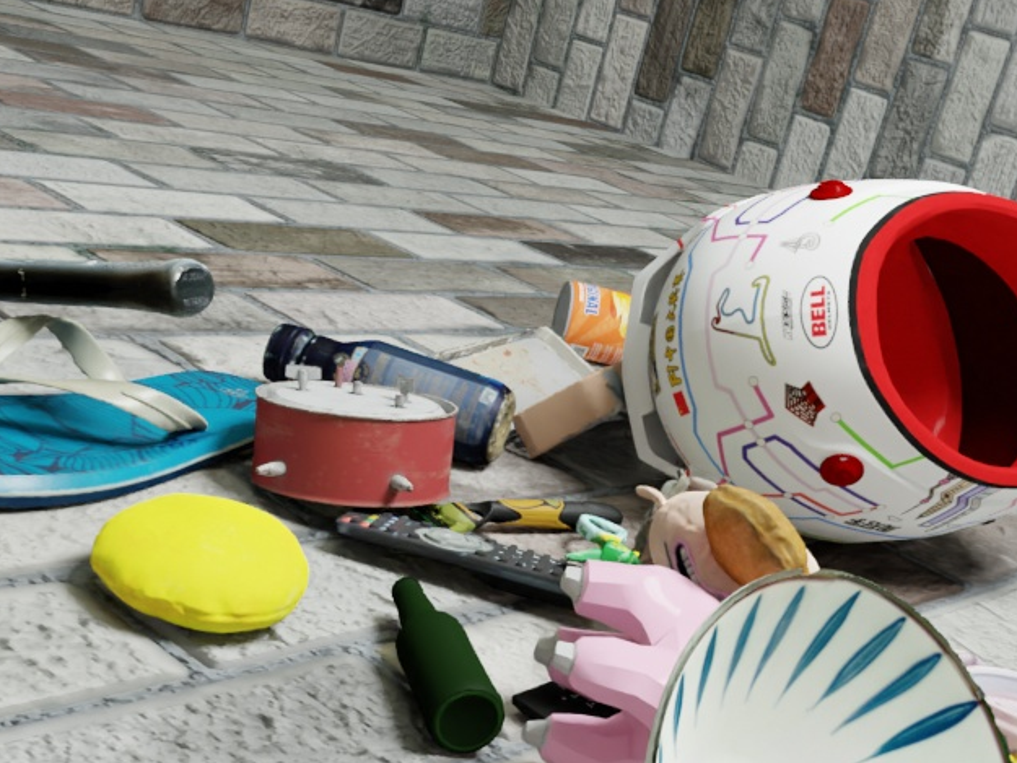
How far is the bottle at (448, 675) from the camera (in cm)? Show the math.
Edges: (395, 582), (484, 747)
Physical span parallel to the image plane ~ 8.2 cm
Span in pixels = sqrt((484 - 395)**2 + (747 - 582)**2) = 187 px
Focal length ~ 1490 px
Depth = focal length * physical span / span in pixels = 1490 * 8.2 / 187 = 65.3 cm
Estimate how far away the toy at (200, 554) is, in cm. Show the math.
Edges: (98, 532), (305, 591)
Physical span parallel to the image plane ~ 9.6 cm
Span in pixels = sqrt((305 - 98)**2 + (591 - 532)**2) = 215 px
Depth = focal length * physical span / span in pixels = 1490 * 9.6 / 215 = 66.5 cm
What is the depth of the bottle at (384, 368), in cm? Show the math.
Edges: (269, 338), (509, 433)
Physical span parallel to the image plane ~ 16.3 cm
Span in pixels = sqrt((509 - 269)**2 + (433 - 338)**2) = 258 px
Depth = focal length * physical span / span in pixels = 1490 * 16.3 / 258 = 94.1 cm
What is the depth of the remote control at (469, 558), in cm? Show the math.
Edges: (339, 515), (560, 582)
Physical span parallel to the image plane ~ 12.0 cm
Span in pixels = sqrt((560 - 339)**2 + (582 - 515)**2) = 231 px
Depth = focal length * physical span / span in pixels = 1490 * 12.0 / 231 = 77.4 cm
